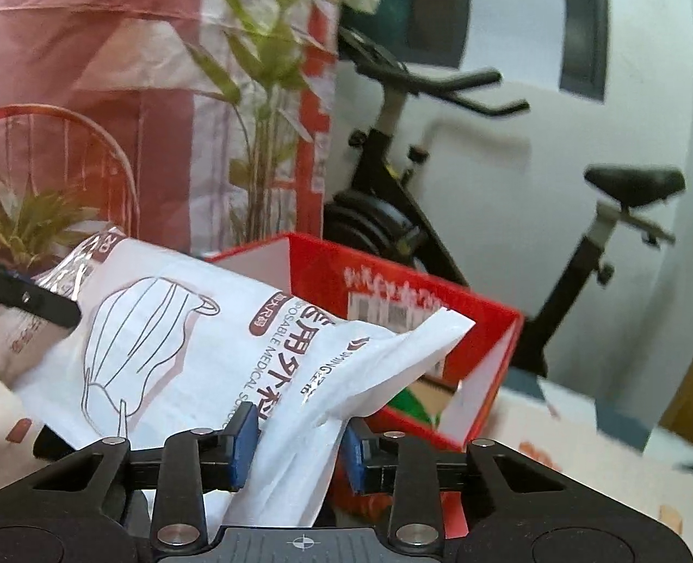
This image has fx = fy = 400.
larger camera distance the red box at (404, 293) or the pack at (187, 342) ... The red box
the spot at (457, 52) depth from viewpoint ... 120.0 centimeters
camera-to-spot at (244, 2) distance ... 61.6 centimeters
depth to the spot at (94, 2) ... 39.6 centimeters
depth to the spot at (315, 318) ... 16.2 centimeters
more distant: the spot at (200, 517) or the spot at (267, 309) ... The spot at (267, 309)
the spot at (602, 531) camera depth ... 4.9 centimeters
